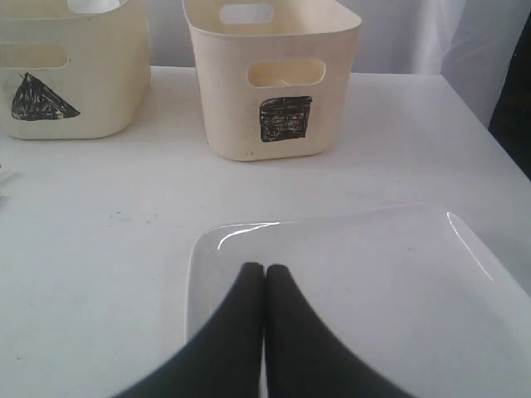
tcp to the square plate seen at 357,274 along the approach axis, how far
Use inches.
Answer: 7.5 in
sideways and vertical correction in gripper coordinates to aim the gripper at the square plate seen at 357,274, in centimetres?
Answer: right by 8.0 cm, down by 11.7 cm
